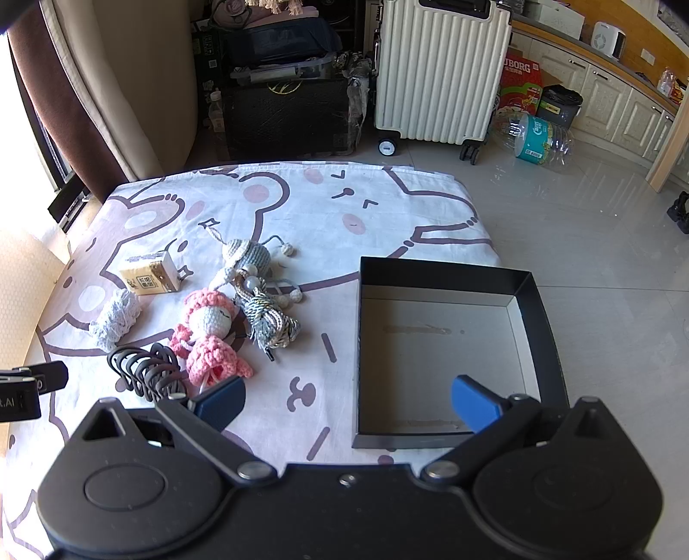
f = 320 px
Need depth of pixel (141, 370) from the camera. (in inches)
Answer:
10.3 inches from the camera.
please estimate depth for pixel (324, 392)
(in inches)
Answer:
About 12.0 inches from the camera.
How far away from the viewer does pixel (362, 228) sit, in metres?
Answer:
The camera is 0.445 metres from pixel (362, 228).
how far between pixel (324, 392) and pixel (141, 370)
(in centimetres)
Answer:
Close to 18.7 centimetres.
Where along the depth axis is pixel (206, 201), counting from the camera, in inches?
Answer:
It's 18.8 inches away.
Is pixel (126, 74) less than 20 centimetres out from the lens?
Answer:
No.
